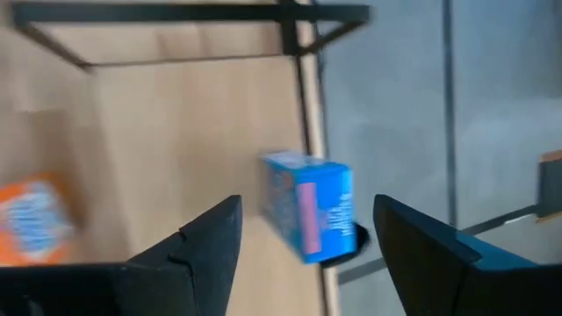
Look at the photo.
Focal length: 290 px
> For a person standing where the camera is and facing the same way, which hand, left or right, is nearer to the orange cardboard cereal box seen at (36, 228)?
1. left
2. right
1
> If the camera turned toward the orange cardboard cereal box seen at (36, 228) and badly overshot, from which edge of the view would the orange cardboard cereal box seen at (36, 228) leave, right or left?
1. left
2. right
2
